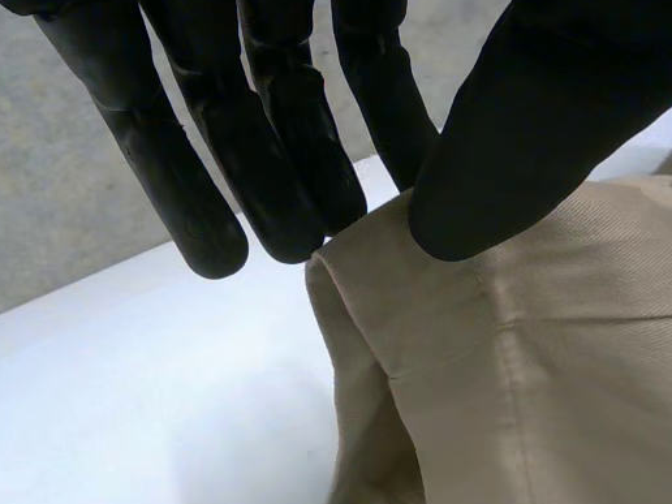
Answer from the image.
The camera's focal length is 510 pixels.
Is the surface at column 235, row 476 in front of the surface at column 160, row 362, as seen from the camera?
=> Yes.
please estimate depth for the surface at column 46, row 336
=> 57 cm.
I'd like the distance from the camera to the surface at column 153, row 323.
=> 55 cm.
